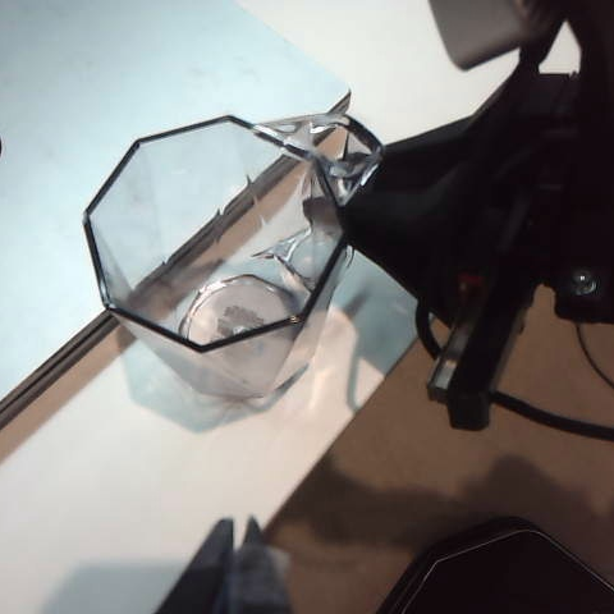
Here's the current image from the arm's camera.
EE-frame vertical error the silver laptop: 0.028 meters up
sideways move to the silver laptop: 0.135 meters to the left
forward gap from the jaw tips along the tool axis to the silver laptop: 0.241 meters
